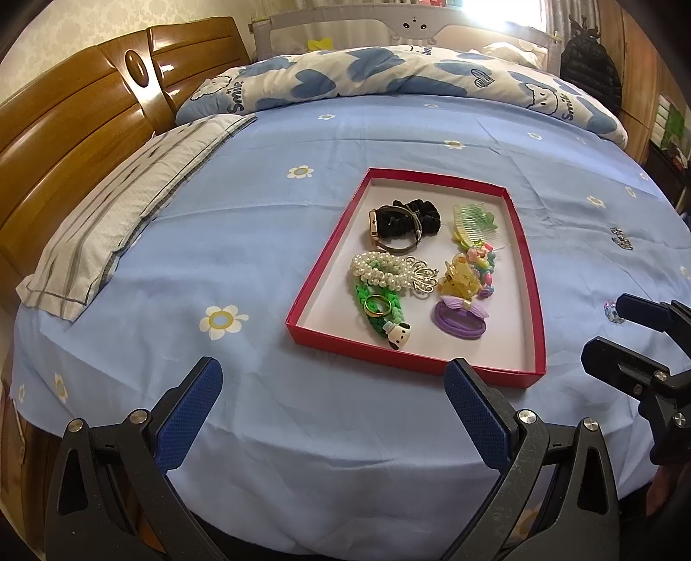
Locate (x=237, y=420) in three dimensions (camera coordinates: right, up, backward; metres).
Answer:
(-0.075, -0.107, -0.180)

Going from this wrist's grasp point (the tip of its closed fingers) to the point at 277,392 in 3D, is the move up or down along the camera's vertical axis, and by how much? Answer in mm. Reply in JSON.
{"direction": "down", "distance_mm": 50}

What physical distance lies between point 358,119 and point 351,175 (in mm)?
303

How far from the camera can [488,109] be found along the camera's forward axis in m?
0.616

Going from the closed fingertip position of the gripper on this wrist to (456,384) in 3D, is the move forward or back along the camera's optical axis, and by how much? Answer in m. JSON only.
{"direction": "back", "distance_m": 0.033}

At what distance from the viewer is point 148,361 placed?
0.220 metres

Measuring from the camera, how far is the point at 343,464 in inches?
6.00

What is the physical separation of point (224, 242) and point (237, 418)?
0.236m

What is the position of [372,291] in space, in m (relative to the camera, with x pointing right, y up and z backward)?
(0.036, -0.006, -0.242)

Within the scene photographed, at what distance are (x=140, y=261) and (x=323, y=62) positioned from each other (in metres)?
0.849

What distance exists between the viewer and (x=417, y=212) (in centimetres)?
29.1

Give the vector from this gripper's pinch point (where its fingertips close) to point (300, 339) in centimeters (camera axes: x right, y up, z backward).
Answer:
(-2.7, -1.1, -8.4)

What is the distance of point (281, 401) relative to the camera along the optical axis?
0.189 metres

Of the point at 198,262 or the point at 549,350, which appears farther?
the point at 198,262

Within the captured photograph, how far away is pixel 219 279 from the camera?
28.8 centimetres

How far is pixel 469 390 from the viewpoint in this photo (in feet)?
0.281

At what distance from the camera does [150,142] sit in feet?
2.159

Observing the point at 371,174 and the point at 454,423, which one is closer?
the point at 454,423

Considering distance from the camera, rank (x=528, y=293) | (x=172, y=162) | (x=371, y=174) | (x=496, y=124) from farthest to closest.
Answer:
(x=496, y=124) > (x=172, y=162) > (x=371, y=174) > (x=528, y=293)

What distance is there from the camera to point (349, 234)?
0.315 metres

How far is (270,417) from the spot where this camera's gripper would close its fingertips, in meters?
0.096

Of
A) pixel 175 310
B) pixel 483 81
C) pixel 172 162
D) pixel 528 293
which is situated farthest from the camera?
pixel 483 81

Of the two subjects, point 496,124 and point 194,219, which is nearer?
point 194,219

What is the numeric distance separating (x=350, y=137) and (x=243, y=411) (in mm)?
538

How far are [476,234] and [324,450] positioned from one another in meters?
0.280

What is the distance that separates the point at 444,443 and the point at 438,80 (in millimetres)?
971

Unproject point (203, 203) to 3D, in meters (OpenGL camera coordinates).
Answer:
(-0.229, 0.143, -0.418)
